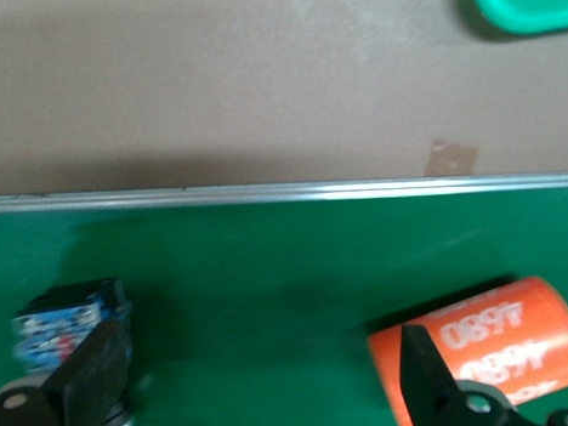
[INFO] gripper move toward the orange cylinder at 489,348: Right by 9.1 cm, down by 2.0 cm, forward by 2.8 cm.
